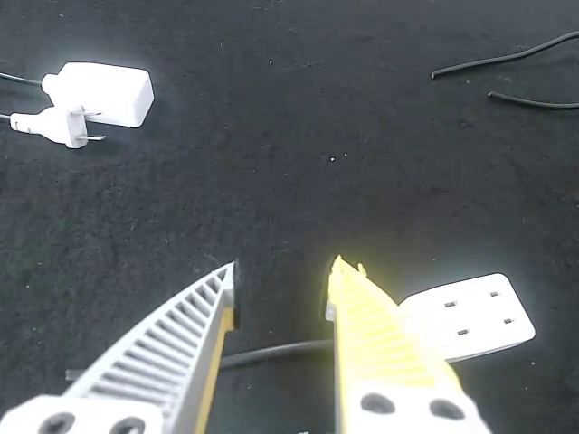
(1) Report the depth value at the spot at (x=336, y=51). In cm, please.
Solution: 28.6
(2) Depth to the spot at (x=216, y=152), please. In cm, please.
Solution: 22.9
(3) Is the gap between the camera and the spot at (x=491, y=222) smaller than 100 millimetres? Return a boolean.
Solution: false
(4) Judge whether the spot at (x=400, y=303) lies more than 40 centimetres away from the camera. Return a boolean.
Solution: false
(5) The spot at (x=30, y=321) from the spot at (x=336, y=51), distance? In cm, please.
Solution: 24.1
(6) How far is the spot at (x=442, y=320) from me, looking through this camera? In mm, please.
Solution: 169
